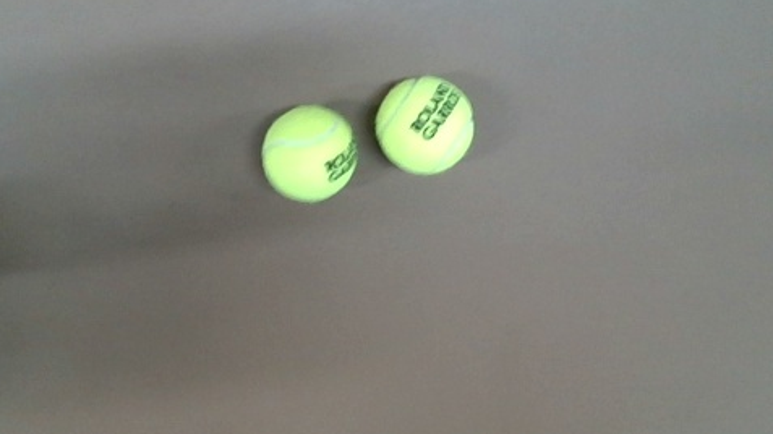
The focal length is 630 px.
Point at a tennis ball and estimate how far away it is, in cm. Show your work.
Pixel: (310, 153)
Endpoints: (310, 106), (310, 201)
Size in pixels = 201 - 106 = 95 px
Real size ≈ 6.7 cm
Distance from the camera = focal length × real size / size in pixels = 630 × 6.7 / 95 = 44.4 cm
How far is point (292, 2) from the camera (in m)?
0.448
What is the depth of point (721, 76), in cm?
47.2
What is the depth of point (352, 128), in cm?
48.3
